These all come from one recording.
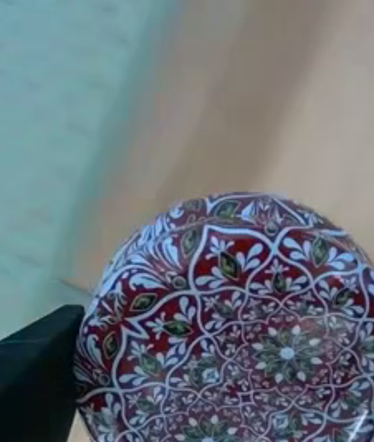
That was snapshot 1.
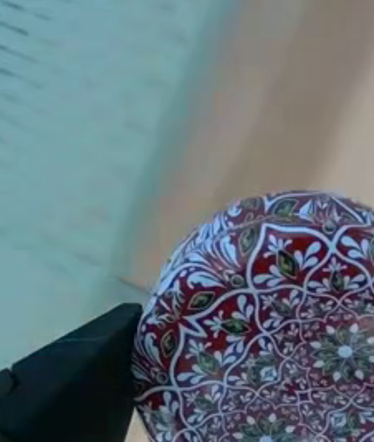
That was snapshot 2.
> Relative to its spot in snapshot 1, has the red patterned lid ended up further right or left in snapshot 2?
right
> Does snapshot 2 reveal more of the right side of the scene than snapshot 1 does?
no
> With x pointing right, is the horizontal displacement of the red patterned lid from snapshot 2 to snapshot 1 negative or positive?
negative
